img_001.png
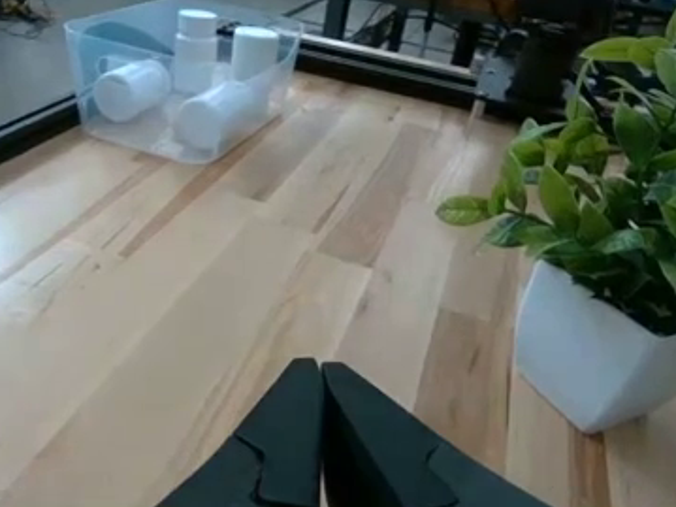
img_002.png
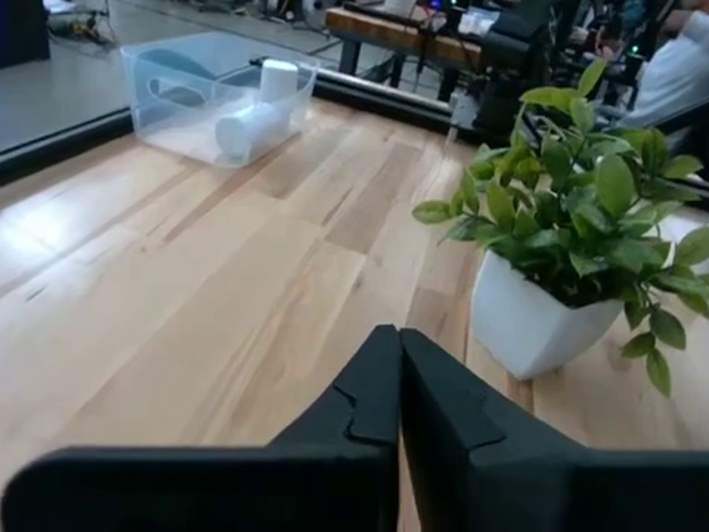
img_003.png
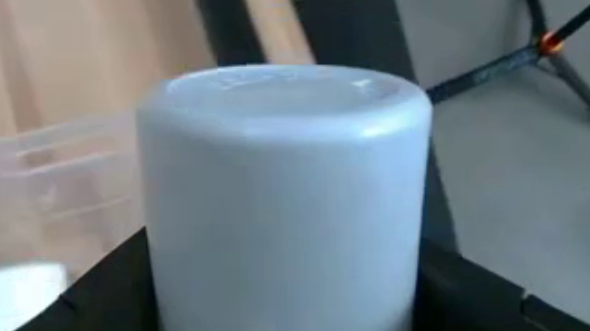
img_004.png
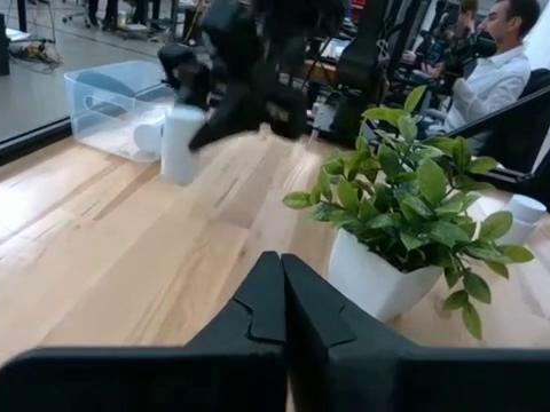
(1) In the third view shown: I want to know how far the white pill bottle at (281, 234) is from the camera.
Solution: about 7.1cm
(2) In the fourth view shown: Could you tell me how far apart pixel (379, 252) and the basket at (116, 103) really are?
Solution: about 35.9cm
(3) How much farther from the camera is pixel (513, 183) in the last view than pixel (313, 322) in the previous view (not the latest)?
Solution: 64.4cm
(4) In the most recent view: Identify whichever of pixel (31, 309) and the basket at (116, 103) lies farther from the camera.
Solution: the basket at (116, 103)
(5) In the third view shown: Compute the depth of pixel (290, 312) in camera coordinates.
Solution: about 7.4cm
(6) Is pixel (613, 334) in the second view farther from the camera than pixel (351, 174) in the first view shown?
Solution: no
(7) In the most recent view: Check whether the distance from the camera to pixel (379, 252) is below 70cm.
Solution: yes
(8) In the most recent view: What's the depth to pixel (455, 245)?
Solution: about 26.3cm
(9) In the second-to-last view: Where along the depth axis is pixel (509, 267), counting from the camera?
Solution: about 115.0cm
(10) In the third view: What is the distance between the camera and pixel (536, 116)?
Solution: about 123.1cm
